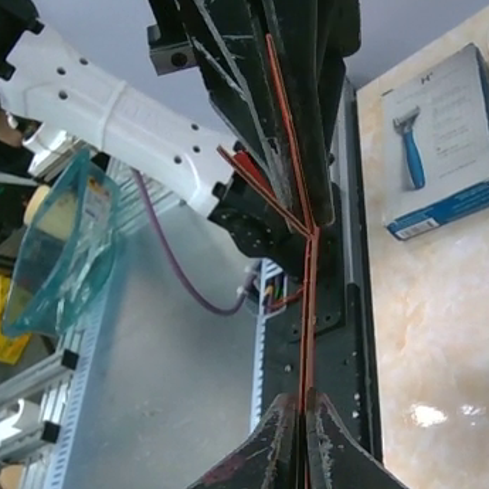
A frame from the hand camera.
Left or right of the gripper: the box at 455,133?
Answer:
Right
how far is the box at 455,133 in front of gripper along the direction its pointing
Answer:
Approx. 39.2 centimeters
